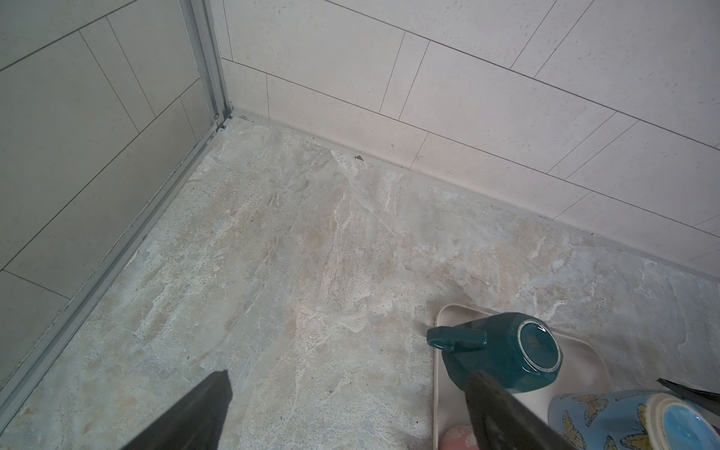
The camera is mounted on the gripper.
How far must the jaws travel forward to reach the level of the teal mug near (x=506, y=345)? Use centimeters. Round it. 12
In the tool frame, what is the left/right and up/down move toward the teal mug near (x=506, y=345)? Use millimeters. right by 163 and down by 117
